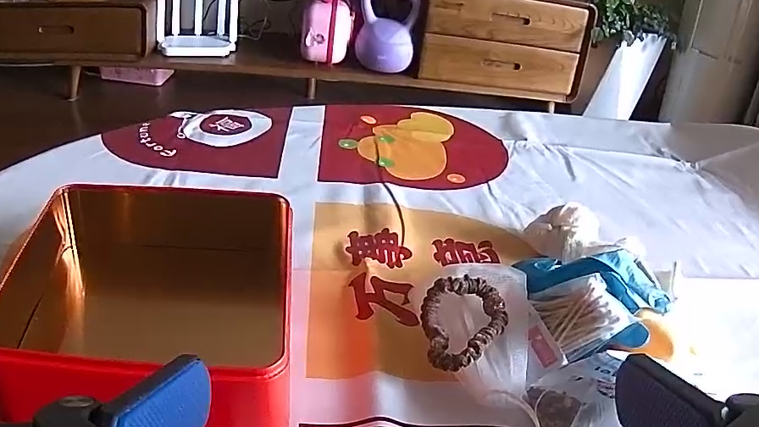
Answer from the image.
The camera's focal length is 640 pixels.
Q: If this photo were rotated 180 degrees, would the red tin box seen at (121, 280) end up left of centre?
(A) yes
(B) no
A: (B)
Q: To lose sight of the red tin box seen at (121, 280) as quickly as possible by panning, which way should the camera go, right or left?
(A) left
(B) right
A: (B)
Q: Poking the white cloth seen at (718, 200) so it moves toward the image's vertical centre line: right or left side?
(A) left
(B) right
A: (B)
